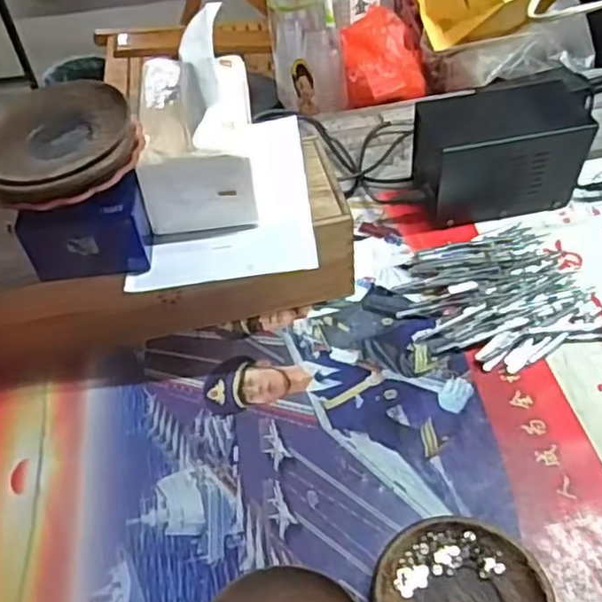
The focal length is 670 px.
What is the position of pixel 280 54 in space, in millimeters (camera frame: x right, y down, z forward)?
(-29, -355, 965)

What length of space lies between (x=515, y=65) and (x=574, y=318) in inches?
16.29

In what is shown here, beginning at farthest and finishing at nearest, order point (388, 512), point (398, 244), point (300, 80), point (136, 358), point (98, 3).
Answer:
point (98, 3)
point (300, 80)
point (398, 244)
point (136, 358)
point (388, 512)

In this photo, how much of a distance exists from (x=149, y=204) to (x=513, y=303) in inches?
12.98

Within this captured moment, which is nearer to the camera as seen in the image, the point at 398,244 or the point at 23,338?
the point at 23,338

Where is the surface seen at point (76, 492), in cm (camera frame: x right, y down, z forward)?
(-17.4, 14.9, 53.1)

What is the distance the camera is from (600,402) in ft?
1.787

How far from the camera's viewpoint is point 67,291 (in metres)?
0.565

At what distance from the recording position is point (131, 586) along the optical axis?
47.9 cm

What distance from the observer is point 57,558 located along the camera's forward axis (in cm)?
49.5

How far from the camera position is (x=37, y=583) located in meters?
0.485

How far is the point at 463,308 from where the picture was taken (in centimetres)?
61.5

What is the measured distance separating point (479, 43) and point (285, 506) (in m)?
0.675

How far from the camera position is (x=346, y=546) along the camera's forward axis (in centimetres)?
48.2

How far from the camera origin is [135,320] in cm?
60.2

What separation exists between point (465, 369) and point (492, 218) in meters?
0.200

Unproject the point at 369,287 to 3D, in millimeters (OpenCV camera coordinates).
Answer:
(67, -13, 656)

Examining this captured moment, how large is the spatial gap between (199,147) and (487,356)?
0.297 m

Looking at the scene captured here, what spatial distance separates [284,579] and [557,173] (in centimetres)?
46.8

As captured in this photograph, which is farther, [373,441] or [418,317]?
[418,317]

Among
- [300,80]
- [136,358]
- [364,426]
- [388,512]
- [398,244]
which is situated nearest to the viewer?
[388,512]

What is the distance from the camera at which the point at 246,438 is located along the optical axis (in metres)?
0.553

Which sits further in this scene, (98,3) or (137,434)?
(98,3)
